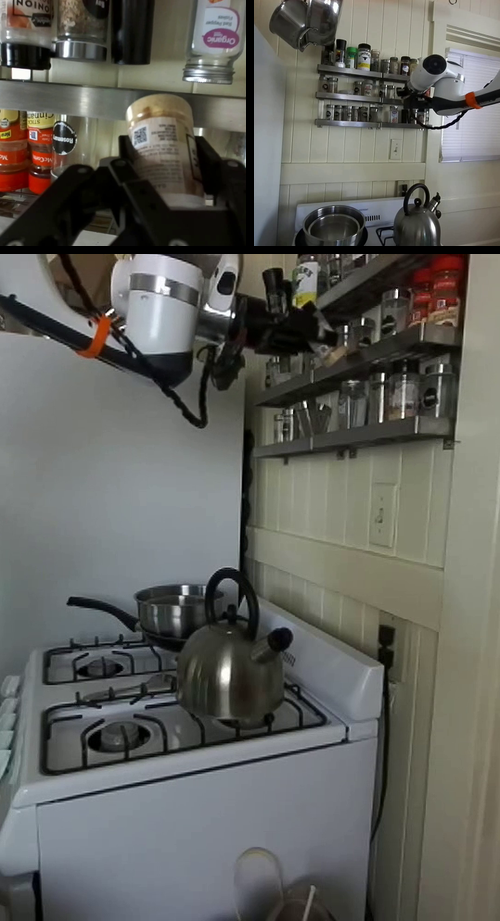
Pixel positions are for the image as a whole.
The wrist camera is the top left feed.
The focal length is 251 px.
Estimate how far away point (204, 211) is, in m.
0.095
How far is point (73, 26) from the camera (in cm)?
20.1
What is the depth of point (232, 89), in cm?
26.6
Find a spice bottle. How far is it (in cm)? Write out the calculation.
Position in the image: (166, 159)
Endpoints: (134, 157), (195, 147)
Size in the image = sqrt((195 - 134)**2 + (157 - 147)**2) = 62 px
Physical size ~ 3.7 cm
Distance = focal length * physical size / size in the image = 251 * 3.7 / 62 = 15.0 cm
